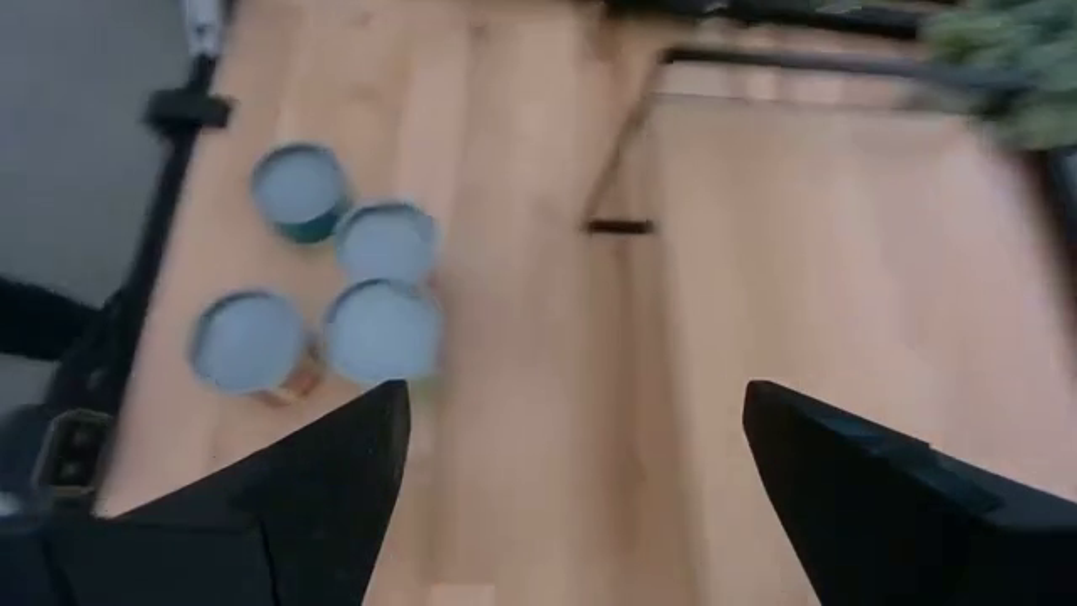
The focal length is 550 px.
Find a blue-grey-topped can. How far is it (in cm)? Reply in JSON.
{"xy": [387, 233], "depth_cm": 35.2}
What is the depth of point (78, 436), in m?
0.310
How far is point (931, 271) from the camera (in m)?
0.280
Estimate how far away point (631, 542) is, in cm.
35.6
